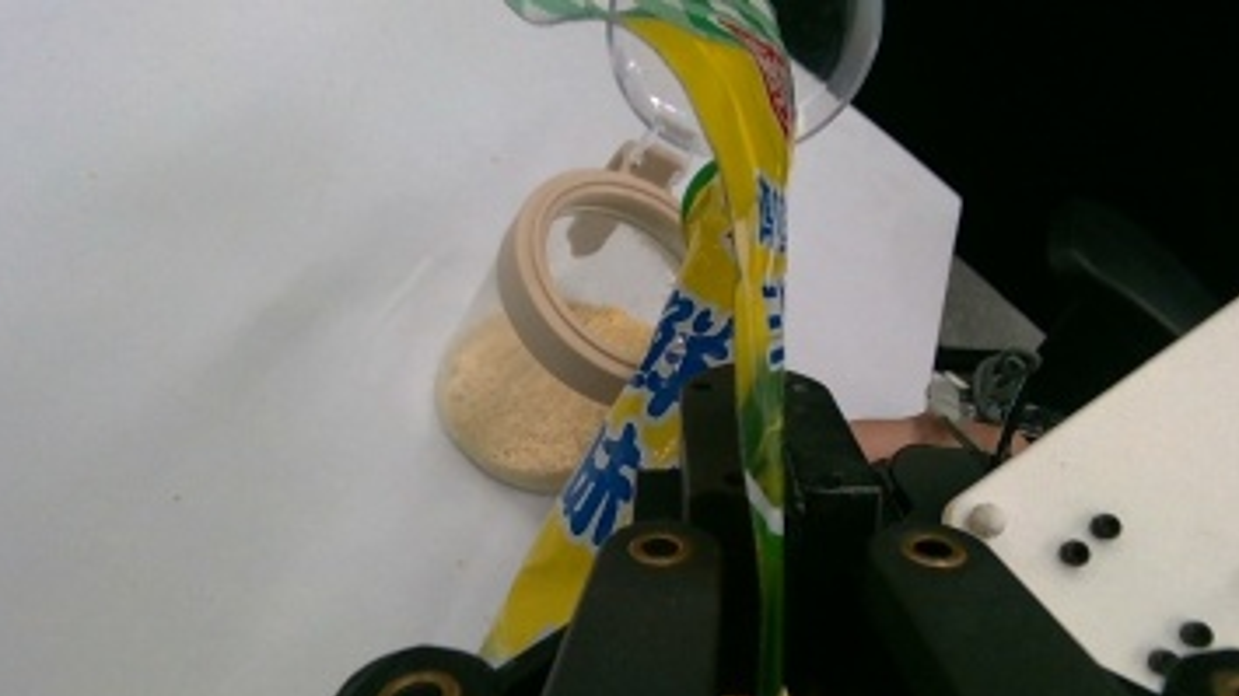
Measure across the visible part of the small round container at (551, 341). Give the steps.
Actual size ≈ 12.4 cm
Edges: (486, 469), (645, 149)
Apparent size = sqrt((645 - 486)^2 + (469 - 149)^2) = 357 px
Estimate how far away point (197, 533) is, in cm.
22.7
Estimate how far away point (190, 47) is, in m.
0.294
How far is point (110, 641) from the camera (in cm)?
20.6
